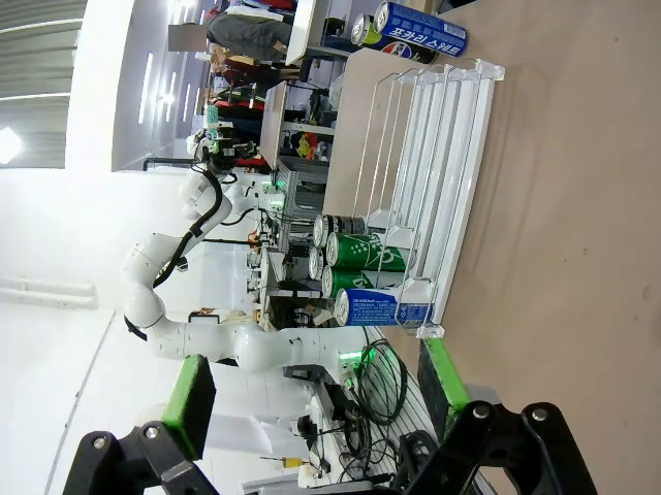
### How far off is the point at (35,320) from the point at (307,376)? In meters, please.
3.22

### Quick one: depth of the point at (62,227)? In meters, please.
3.52

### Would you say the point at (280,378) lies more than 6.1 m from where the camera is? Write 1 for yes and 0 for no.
0

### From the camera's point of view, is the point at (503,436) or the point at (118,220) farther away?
point at (118,220)

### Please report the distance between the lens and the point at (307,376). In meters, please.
4.00

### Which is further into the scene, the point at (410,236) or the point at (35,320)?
point at (35,320)

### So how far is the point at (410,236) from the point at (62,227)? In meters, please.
4.37

